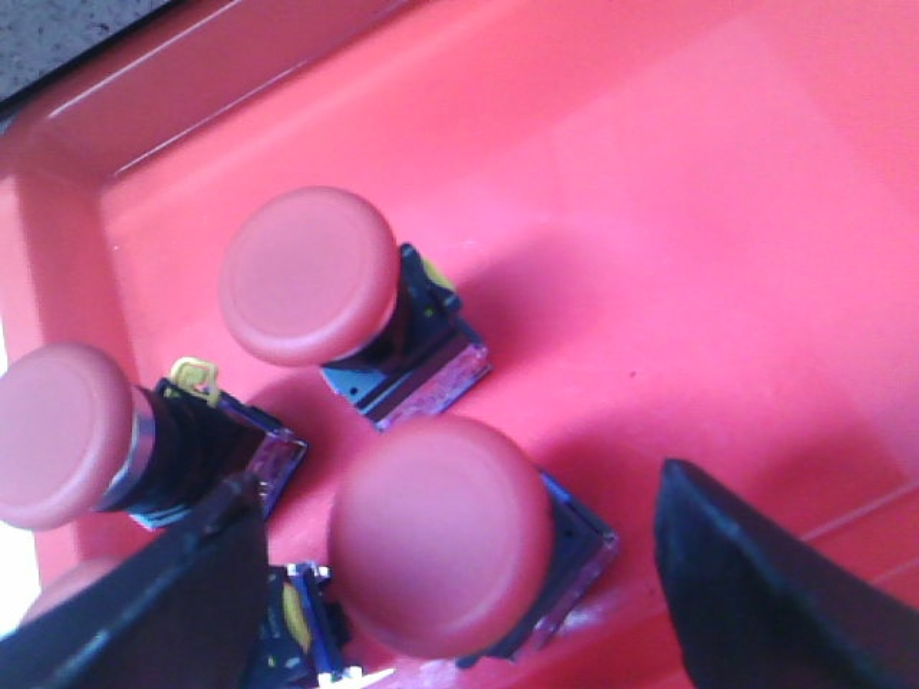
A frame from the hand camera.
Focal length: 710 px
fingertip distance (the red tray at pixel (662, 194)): 130 mm.
